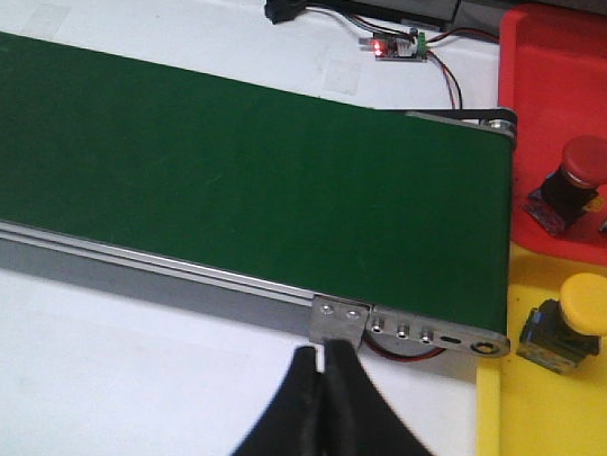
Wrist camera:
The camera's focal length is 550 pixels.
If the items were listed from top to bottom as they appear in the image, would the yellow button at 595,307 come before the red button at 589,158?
no
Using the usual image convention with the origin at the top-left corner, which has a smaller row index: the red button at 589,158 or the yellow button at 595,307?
the red button
